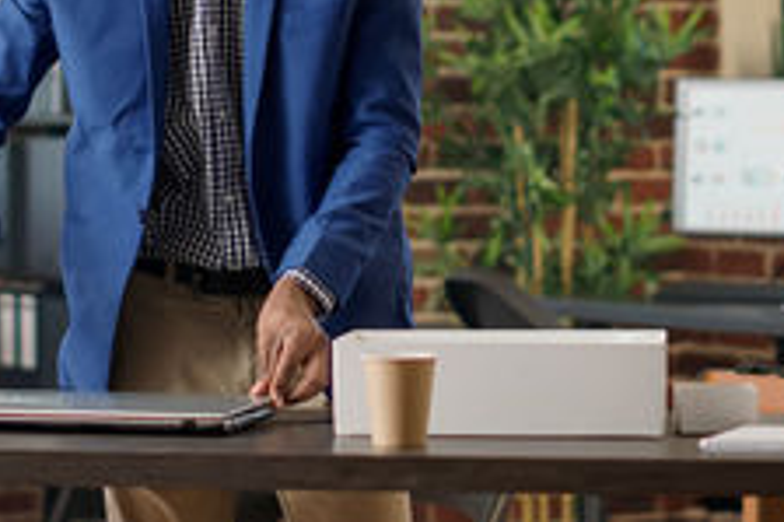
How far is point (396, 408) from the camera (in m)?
2.482
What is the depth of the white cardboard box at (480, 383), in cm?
254.1
